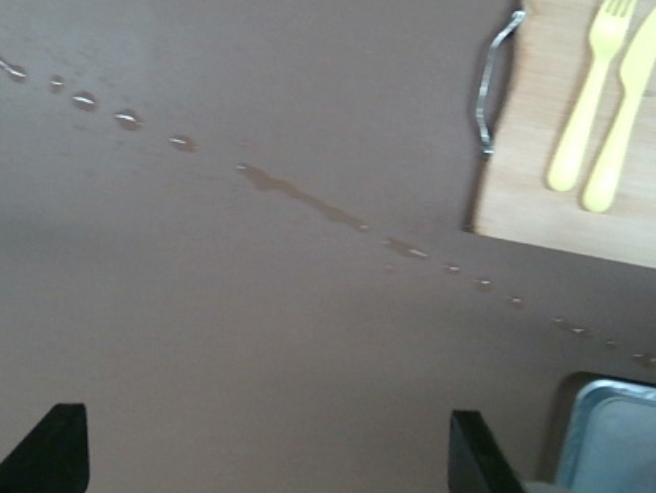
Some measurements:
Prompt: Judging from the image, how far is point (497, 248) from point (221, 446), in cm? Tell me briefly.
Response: Around 28.2 cm.

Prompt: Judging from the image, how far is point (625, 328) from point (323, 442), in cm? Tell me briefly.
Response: Around 26.9 cm.

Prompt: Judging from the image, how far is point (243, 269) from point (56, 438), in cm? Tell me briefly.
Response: Around 36.6 cm.

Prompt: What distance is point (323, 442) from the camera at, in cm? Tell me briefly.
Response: Roughly 52.8 cm from the viewpoint.

